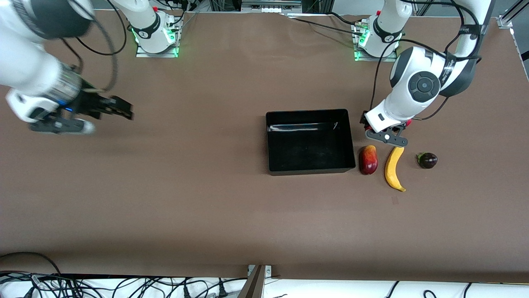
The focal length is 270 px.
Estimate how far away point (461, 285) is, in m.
0.957
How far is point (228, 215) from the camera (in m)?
1.028
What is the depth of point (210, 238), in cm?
100.3
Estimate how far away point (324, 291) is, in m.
0.951
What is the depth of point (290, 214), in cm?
102.9
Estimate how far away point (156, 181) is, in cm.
107.0
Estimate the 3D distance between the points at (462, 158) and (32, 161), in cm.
175.7
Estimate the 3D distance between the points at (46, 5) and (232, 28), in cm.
96.0
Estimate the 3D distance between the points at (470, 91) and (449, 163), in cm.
36.7
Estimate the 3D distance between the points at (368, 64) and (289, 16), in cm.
44.3
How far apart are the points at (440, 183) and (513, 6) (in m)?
0.966
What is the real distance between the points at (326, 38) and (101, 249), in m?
1.296
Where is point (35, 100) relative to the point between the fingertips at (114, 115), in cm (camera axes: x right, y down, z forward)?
-2.5, -0.1, -21.7
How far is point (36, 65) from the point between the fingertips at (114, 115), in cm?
26.9
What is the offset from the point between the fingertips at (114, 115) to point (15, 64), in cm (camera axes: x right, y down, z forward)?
0.8, -4.5, -29.3
